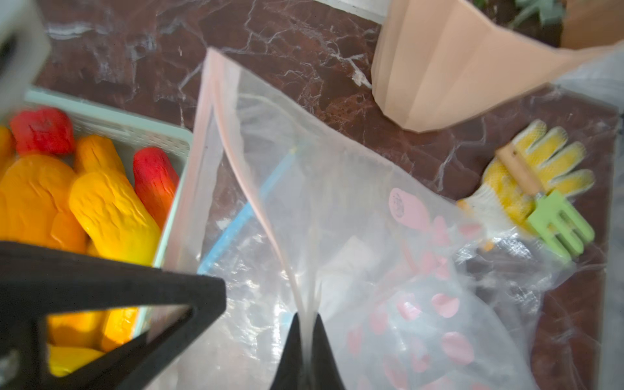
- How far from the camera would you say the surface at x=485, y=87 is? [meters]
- Somewhere near 0.205 meters.
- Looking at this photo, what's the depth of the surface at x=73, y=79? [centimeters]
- Estimated at 31.9 centimeters.
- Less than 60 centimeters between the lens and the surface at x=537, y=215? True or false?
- true
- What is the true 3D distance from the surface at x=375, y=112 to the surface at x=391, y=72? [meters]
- It's about 0.082 meters.
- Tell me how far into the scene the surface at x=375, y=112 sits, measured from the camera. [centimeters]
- The depth is 34.2 centimeters.
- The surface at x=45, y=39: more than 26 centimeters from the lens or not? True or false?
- true
